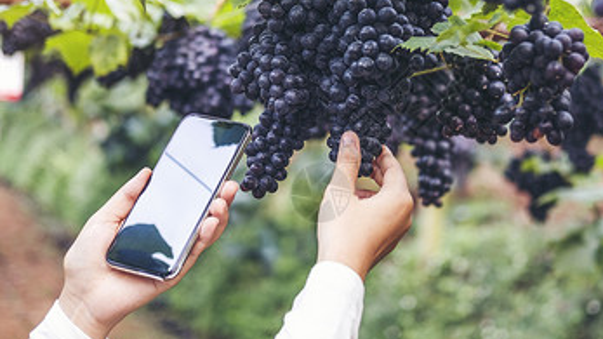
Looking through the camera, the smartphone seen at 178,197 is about 0.852 m away.
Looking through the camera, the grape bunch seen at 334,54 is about 0.749 m away.
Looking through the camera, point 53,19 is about 1.117 m away.
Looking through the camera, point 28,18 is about 1.095 m away.
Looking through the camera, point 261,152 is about 0.790 m away.
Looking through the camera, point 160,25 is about 1.146 m away.
